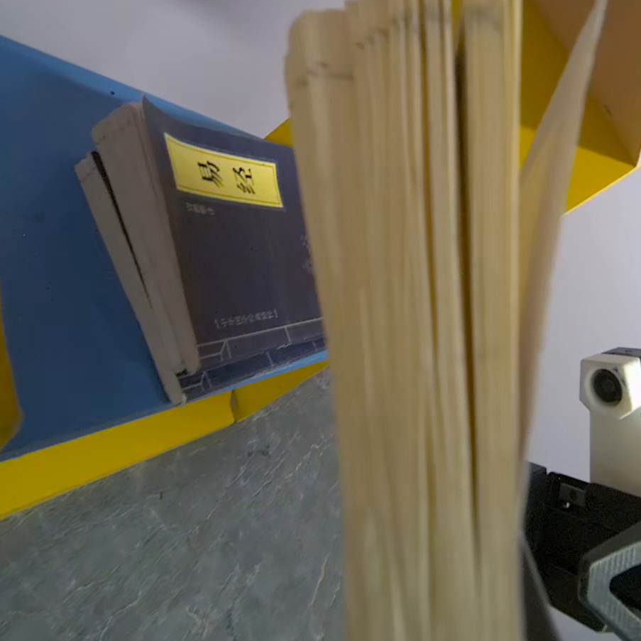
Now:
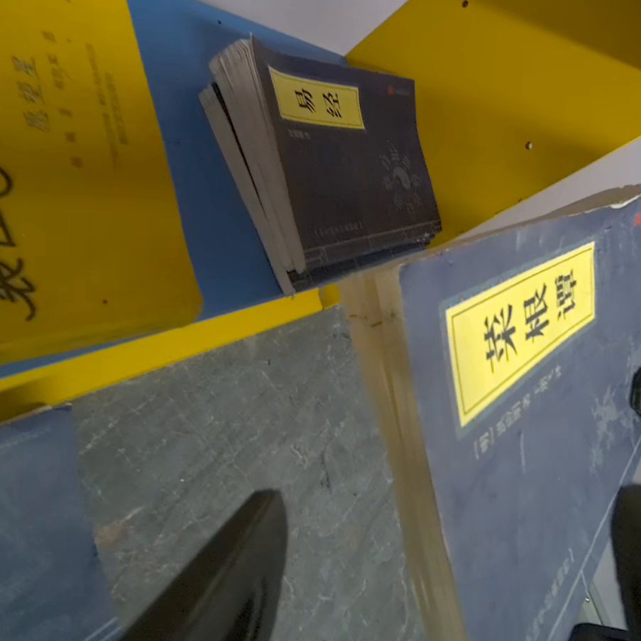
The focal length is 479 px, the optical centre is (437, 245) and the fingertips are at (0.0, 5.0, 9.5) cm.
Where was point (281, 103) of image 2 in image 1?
[178, 173]
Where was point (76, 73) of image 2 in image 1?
out of view
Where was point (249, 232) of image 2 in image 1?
[129, 329]
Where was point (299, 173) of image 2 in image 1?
[197, 253]
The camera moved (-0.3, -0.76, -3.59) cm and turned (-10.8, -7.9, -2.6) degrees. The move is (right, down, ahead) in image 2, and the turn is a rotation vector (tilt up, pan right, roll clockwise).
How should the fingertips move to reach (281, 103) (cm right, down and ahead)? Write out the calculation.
Same point in image 1: (178, 173)
Lens distortion: small, but non-square pixels can throw off triangulation
Depth ~ 29.9 cm
Right of the camera ~ -9.8 cm
Down from the camera ~ -8.3 cm
Offset = (right, down, depth) - fingertips = (-9.8, -8.3, 29.9) - (0.0, 5.0, 9.5) = (-9.8, -13.3, 20.4) cm
Would closing now pinch that exact spot? no
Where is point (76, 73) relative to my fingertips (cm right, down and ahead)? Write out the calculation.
Same point in image 1: out of view, so can't triangulate
Depth ~ 16.8 cm
Right of the camera ~ -12.7 cm
Down from the camera ~ -5.7 cm
Offset = (right, down, depth) - fingertips = (-12.7, -5.7, 16.8) - (0.0, 5.0, 9.5) = (-12.7, -10.7, 7.3) cm
Would closing now pinch that exact spot? no
